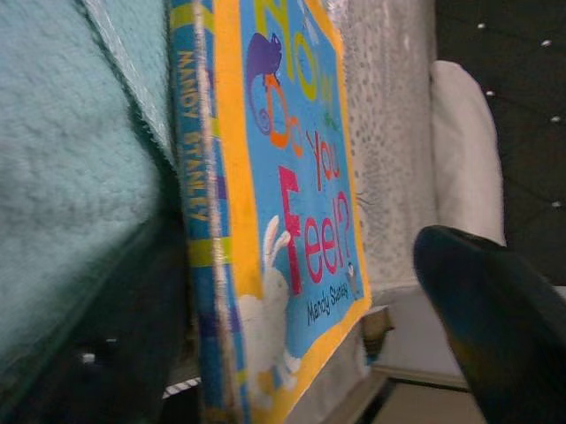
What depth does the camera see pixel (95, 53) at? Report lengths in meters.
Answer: It's roughly 0.079 meters from the lens.
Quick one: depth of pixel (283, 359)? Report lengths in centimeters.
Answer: About 10.8 centimeters.
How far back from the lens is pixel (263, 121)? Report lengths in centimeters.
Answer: I'd estimate 11.9 centimeters.
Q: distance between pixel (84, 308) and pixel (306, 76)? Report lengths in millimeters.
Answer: I get 145 millimeters.
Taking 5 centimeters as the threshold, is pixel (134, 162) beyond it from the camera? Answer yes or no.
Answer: Yes.
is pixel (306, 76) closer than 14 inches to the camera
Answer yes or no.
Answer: Yes.
